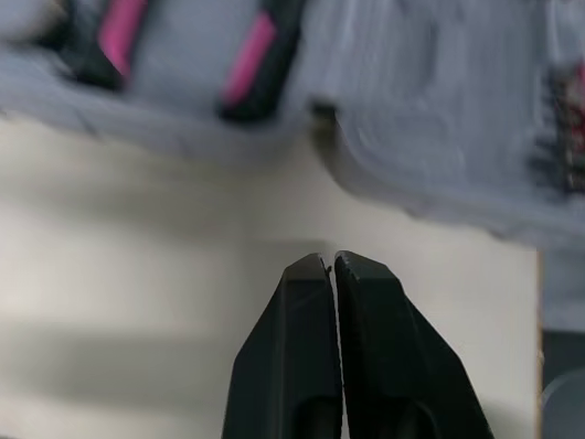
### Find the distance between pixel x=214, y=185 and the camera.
11.8 cm

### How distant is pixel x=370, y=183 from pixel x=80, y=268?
7.5 cm

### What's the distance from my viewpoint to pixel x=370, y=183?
10.9 cm

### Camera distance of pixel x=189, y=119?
10.3 cm

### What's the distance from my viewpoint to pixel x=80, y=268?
10.6 cm

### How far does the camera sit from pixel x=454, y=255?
12.0 cm

